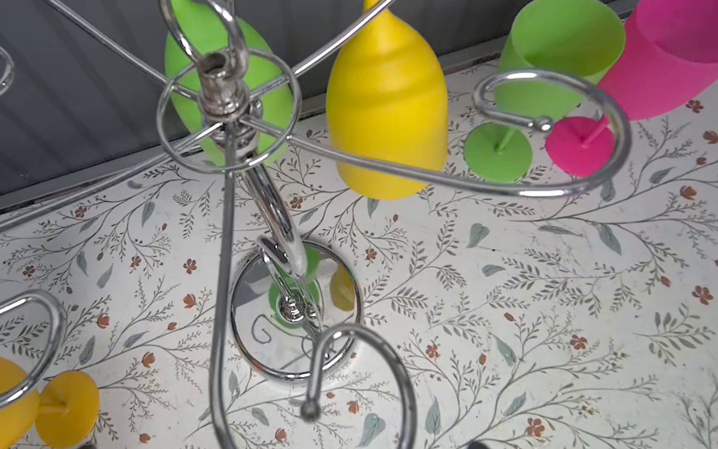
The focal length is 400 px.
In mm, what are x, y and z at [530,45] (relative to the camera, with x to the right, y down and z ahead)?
(153, -154, 420)

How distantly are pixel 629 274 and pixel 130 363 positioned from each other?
1.751ft

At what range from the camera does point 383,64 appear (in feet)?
0.75

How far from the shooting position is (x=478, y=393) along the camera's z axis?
42.2 centimetres

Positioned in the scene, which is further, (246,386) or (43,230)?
(43,230)

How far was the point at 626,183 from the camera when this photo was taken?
513 mm

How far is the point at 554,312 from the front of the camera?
0.46m

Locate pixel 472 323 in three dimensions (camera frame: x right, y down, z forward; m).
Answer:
(0.112, 0.096, 0.447)

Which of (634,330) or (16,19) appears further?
(634,330)

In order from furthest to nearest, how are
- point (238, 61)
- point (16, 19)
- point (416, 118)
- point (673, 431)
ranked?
point (673, 431) > point (16, 19) > point (416, 118) > point (238, 61)

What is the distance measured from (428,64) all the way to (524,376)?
31.6 cm

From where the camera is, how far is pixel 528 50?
0.42 metres

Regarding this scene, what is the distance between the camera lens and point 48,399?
0.38m

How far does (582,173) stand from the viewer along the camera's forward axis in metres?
0.51

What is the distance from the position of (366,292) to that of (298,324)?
8.4cm

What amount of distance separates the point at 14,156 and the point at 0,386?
330 mm

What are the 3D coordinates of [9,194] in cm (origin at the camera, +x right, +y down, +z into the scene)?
(-49.0, -4.0, 48.7)

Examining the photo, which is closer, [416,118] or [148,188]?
[416,118]

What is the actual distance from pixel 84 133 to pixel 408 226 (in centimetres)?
42.4

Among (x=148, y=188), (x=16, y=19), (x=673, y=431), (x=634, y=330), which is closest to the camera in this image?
(x=16, y=19)

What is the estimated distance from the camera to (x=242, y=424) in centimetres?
39.5

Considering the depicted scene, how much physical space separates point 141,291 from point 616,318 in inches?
19.90

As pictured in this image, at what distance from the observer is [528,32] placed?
404mm
